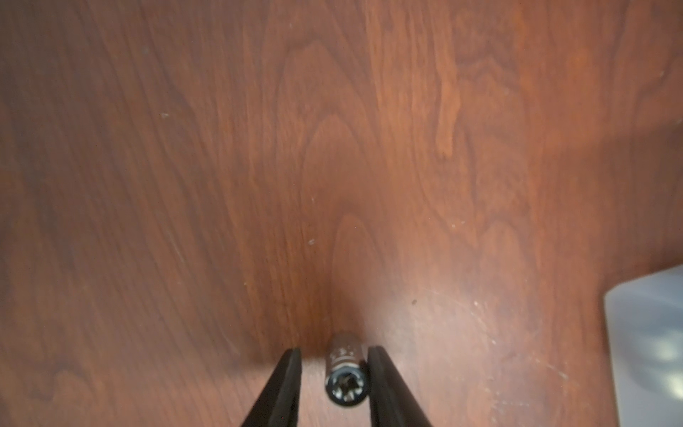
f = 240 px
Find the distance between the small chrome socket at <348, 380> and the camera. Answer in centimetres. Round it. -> 9 cm
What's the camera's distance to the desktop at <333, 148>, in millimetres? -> 97 mm
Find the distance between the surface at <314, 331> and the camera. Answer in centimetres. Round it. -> 11 cm
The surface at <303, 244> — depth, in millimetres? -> 101 mm
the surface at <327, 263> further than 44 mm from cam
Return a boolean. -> true
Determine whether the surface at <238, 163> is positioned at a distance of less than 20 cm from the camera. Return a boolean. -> true
